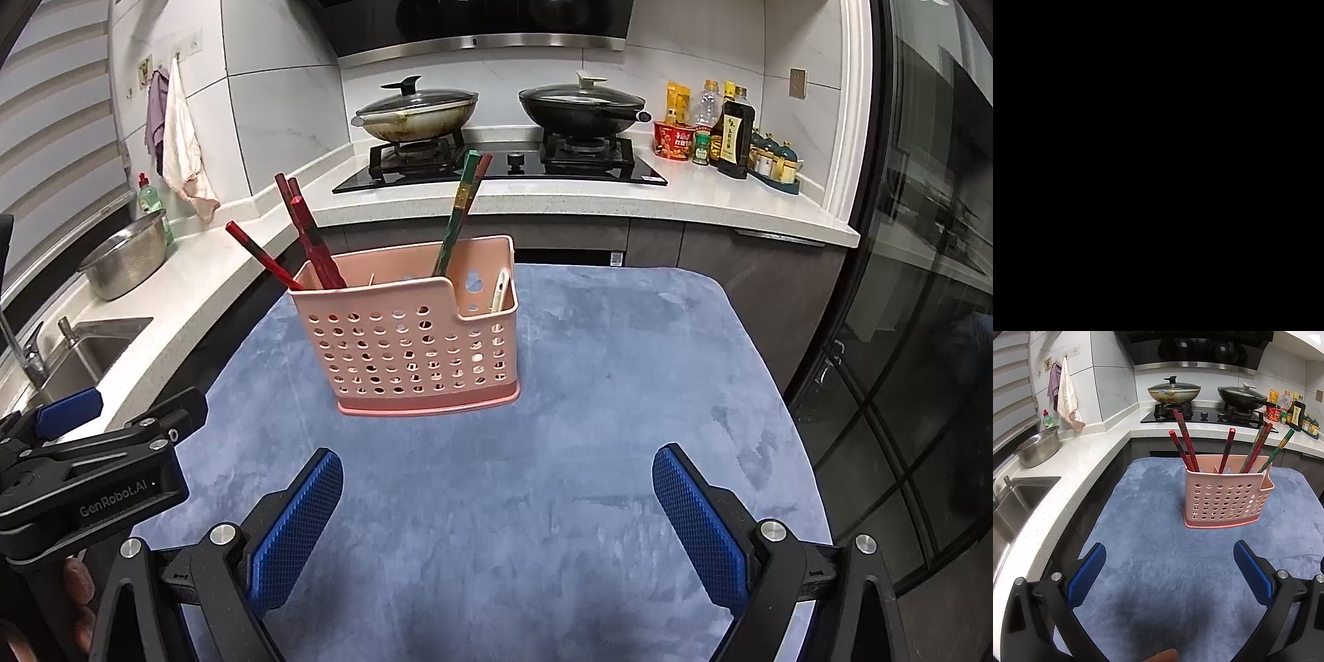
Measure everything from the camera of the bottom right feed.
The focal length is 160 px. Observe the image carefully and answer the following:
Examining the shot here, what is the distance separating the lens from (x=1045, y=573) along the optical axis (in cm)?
25.0

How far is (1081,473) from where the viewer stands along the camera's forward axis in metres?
0.437

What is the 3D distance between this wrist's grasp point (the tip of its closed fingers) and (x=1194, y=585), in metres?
0.177

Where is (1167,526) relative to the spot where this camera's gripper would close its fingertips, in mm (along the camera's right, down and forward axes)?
(12, 33, 214)

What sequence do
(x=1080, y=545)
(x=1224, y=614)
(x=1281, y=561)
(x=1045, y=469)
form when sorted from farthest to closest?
(x=1045, y=469), (x=1080, y=545), (x=1281, y=561), (x=1224, y=614)

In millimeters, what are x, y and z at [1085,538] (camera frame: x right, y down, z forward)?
(-229, 129, 439)

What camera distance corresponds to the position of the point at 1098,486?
1.604 feet

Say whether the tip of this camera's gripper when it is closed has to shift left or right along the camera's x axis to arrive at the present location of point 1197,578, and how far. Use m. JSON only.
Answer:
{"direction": "right", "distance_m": 0.062}

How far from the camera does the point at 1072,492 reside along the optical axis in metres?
0.372

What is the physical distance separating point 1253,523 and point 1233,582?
158 mm

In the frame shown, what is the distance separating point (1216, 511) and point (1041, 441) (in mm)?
709

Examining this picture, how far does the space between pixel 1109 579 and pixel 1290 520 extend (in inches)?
18.00

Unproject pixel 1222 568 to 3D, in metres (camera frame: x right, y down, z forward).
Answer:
(0.120, 0.137, 0.258)

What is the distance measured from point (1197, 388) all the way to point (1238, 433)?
1.255 feet

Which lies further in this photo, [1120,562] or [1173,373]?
[1173,373]

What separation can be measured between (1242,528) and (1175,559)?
0.167m

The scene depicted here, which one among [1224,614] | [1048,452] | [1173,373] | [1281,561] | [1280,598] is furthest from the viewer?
[1173,373]

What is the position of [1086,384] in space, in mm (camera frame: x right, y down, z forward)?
(-355, -533, 546)

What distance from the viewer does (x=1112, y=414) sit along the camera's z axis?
76.6 centimetres

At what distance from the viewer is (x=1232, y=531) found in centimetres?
31.3

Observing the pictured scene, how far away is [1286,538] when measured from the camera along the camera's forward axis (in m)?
0.269

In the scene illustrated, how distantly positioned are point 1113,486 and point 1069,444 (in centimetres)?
35.9

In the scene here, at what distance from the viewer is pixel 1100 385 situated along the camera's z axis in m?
0.591

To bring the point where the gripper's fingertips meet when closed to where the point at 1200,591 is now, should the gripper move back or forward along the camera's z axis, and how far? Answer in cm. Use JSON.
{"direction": "forward", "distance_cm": 10.2}

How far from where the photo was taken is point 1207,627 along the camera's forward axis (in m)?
0.180

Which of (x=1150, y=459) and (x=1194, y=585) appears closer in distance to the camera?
(x=1194, y=585)

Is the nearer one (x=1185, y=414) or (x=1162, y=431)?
(x=1162, y=431)
